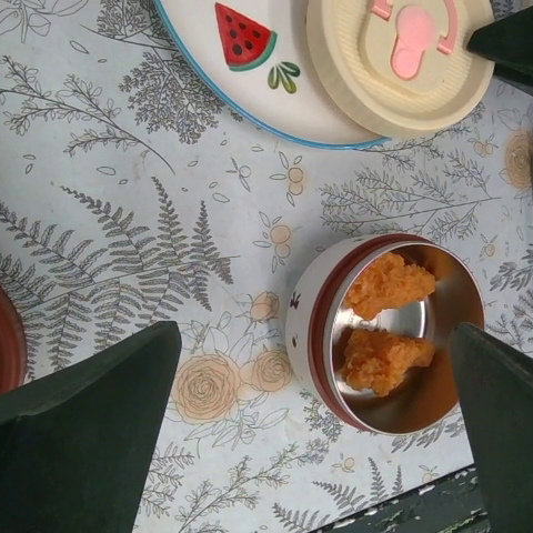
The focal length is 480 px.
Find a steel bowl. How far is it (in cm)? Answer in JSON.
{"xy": [403, 413], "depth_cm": 29.2}
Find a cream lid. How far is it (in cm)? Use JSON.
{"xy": [403, 77], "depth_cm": 26.4}
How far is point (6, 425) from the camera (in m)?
0.070
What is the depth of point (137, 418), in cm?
11.7
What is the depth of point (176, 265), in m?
0.259
